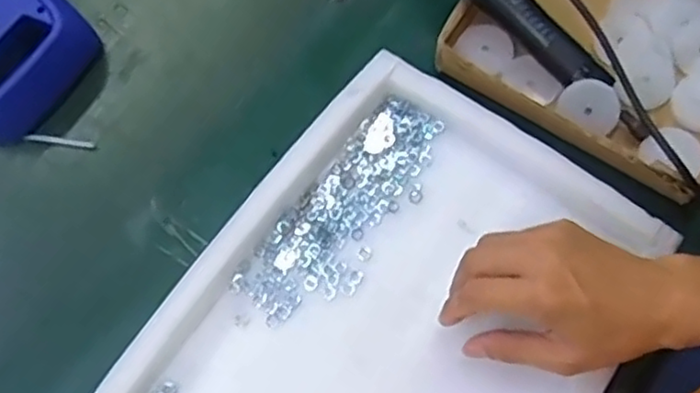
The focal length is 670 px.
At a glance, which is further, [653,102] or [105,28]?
[105,28]

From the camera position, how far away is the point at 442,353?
0.493 meters

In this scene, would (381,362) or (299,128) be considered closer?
(381,362)

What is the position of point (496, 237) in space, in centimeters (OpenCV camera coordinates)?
(10.6, 2.9, 46.6)

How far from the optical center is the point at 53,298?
0.573 meters

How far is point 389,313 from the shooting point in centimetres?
51.0

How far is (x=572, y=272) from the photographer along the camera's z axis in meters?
0.413

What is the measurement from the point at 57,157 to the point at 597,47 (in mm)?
476

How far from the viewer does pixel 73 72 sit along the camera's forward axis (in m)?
0.628

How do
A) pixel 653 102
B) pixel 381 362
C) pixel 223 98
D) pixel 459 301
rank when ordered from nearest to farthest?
pixel 459 301 → pixel 381 362 → pixel 653 102 → pixel 223 98

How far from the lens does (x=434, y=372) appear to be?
490mm

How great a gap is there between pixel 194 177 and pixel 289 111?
101 mm

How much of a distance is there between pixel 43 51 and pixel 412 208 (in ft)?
1.149

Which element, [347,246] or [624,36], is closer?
[347,246]

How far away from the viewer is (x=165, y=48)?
0.642 meters

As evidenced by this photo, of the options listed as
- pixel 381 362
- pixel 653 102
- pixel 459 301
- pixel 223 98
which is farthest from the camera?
pixel 223 98

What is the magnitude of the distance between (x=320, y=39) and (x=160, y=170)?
0.187 metres

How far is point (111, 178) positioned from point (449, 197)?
11.43 inches

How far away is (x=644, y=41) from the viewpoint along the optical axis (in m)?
0.577

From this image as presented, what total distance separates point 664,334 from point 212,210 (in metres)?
0.362

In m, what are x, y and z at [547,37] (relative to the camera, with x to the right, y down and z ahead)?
(0.170, -0.136, 0.553)

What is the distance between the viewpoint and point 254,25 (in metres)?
0.645

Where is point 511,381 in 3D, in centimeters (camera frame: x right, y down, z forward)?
(11.9, 13.4, 47.5)
